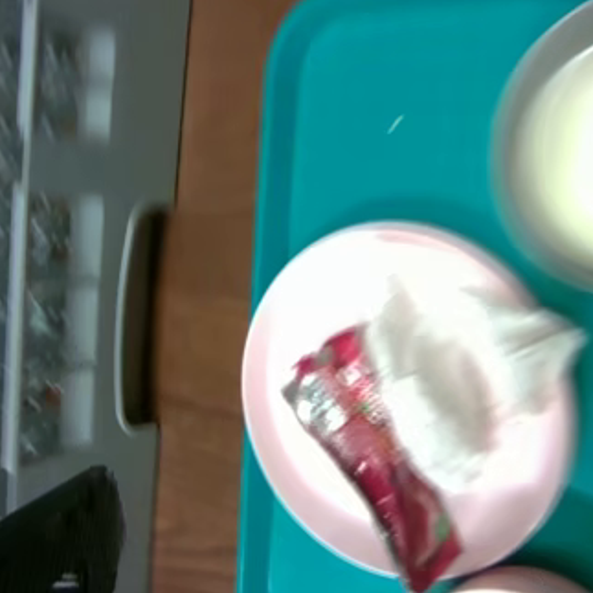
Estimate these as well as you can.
### How big is the gap between the gripper tips and the smaller white dish near (325, 294) in m? No need to be exact.
0.24 m.

